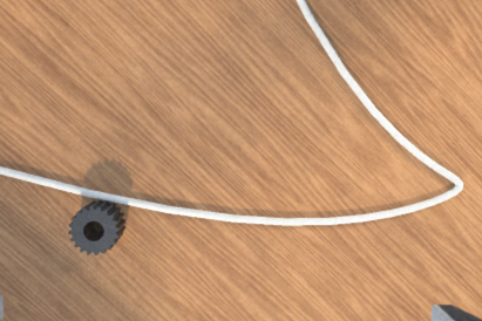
Q: Operator question: how far should I jog the arm left/right and up/down to center on the surface at (479, 47)? Answer in a sentence.
A: 17.7 cm right and 9.3 cm up should do it.
Q: How far ahead of the fingertips is the gear, measured along the gripper's pointing direction? Tell me briefly.
A: 17.6 cm forward.
Q: What distance is the surface at (346, 190) from the robot's fingertips? Answer in a sentence.
A: The gap is 21.1 cm.
Q: Need to know: does aligning with the gear require a leftward move of the jaws? (Y/N)
A: Y
Q: How much farther forward along the approach axis is the surface at (479, 47) than the fingertips? Answer in a sentence.
A: That'd be 19.6 cm.
